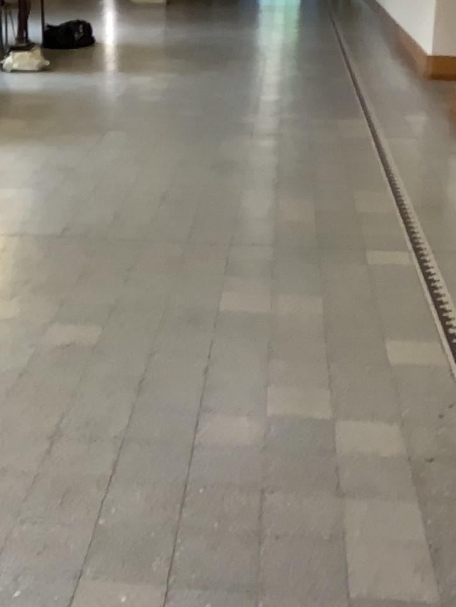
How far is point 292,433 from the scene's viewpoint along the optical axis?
9.71 ft

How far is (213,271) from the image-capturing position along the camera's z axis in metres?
4.25

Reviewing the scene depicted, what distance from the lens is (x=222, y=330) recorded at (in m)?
3.66

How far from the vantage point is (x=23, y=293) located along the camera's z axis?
12.9 feet

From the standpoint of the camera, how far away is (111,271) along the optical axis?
4.22 m

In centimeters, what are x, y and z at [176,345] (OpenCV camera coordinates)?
(-18, 15, 353)

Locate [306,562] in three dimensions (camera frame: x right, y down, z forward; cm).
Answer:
(18, 60, 238)

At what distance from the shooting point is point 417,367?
3.38m

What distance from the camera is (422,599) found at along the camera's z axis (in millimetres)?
2267

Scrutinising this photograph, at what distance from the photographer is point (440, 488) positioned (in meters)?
2.69

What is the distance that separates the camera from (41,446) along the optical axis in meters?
2.84

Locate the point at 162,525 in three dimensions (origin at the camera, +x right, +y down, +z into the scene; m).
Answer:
(-0.16, 0.55, 2.50)
